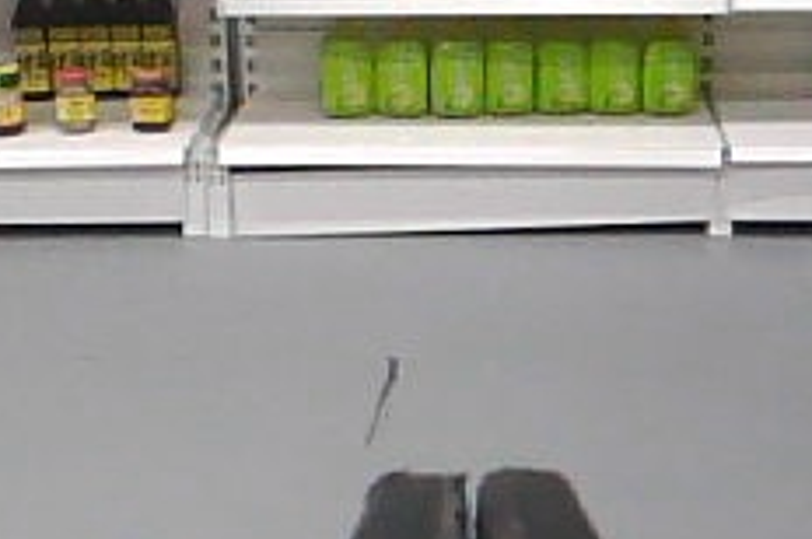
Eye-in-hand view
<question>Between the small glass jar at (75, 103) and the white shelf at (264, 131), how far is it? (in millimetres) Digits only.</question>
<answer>341</answer>
